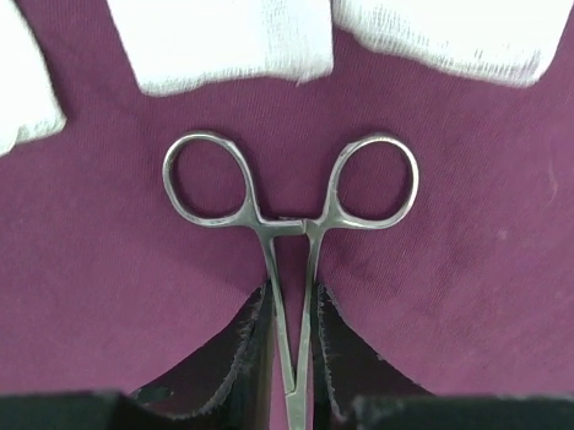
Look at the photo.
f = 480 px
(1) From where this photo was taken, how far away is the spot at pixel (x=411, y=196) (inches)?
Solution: 5.1 inches
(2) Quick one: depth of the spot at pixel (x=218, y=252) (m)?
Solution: 0.144 metres
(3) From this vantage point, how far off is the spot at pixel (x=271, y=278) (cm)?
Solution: 14.4 centimetres
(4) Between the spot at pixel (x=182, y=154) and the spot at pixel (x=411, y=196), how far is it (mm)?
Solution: 63 millimetres
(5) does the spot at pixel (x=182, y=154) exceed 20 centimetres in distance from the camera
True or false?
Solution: False
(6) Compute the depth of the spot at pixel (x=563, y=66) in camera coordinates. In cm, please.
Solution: 10.9 centimetres
